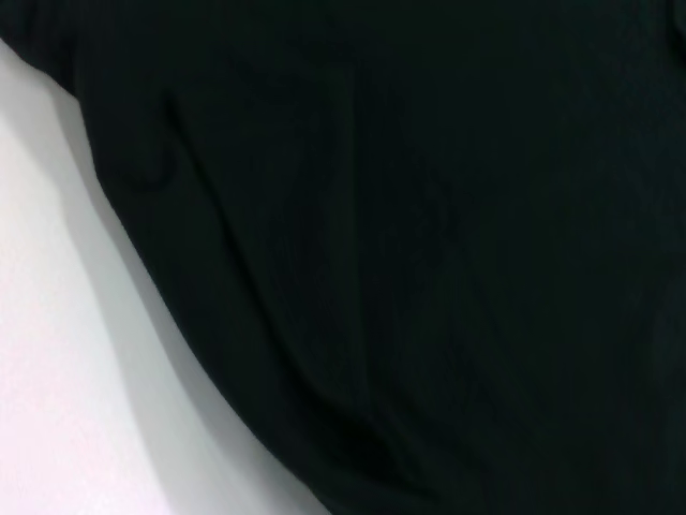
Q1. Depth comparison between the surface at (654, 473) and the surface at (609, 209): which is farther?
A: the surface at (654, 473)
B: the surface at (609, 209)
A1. B

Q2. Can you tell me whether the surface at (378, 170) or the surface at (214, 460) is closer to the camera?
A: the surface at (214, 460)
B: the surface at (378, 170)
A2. A

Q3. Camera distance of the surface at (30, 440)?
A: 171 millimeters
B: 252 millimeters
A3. A

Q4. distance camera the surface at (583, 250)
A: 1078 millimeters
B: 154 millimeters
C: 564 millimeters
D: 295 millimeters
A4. D

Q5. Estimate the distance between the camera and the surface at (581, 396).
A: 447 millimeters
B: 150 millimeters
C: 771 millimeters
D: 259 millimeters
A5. D

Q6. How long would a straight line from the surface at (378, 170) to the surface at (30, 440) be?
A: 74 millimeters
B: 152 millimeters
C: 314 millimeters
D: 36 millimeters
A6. B

